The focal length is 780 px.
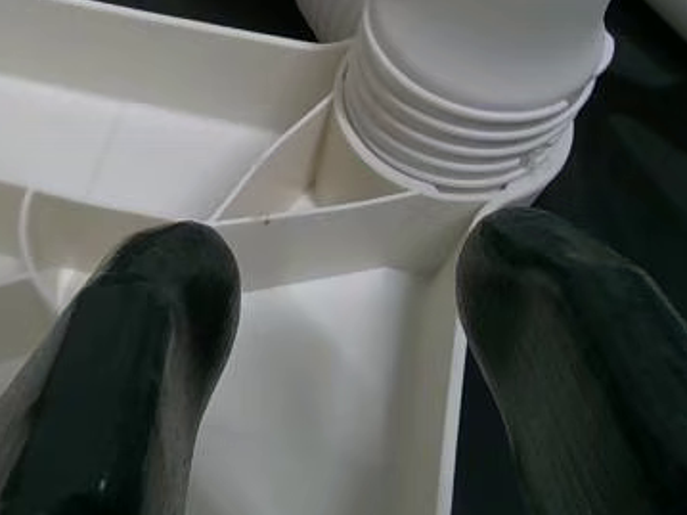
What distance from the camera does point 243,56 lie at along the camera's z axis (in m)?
0.202

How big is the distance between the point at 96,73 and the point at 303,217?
0.275 ft

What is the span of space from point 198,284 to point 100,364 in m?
0.021

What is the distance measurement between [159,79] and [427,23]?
8.7 centimetres

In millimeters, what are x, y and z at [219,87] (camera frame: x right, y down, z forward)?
(-34, -47, 211)

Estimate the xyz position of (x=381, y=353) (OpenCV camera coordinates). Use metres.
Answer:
(0.008, 0.022, 0.181)

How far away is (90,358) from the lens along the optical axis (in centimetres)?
6.5

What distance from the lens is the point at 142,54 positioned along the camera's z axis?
0.675ft

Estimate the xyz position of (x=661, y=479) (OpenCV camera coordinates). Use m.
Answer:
(0.024, 0.016, 0.062)

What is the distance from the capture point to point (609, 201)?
0.234 metres

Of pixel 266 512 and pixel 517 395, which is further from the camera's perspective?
pixel 266 512

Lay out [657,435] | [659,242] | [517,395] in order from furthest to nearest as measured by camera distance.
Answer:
1. [659,242]
2. [517,395]
3. [657,435]

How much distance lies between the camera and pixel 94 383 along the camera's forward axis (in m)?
0.063

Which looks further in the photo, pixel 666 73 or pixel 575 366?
pixel 666 73

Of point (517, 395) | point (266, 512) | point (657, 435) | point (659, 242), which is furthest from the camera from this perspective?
point (659, 242)

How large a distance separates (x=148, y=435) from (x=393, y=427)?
11.6 cm

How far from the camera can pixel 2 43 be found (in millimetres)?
207

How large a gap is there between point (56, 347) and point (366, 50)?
0.397 ft

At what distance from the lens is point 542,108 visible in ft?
0.537

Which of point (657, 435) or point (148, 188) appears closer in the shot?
point (657, 435)

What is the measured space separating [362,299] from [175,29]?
8.5cm

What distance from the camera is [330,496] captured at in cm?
16.3

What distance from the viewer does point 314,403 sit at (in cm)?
17.2
